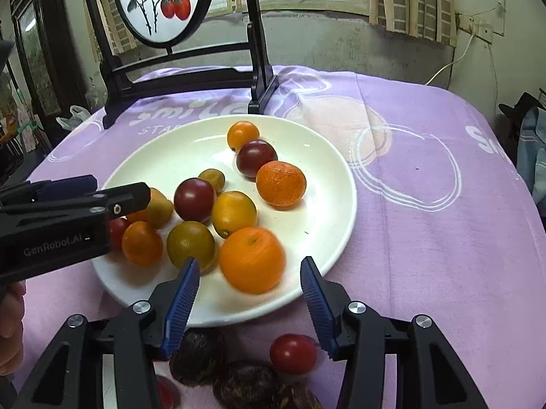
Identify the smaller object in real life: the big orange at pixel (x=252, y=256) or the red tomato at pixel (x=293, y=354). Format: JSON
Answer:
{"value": "red tomato"}
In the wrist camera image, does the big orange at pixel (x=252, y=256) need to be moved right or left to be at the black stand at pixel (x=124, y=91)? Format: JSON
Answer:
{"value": "left"}
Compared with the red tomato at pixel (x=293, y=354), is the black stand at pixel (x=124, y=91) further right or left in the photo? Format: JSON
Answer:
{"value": "left"}
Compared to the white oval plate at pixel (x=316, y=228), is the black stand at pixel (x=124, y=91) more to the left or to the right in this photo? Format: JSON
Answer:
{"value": "left"}
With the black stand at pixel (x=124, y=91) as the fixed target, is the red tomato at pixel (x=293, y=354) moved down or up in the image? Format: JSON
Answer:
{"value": "up"}
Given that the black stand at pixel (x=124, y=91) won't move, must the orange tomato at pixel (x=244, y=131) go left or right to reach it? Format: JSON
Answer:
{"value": "left"}
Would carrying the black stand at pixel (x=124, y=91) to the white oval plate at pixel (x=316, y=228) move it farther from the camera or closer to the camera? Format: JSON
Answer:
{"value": "closer"}
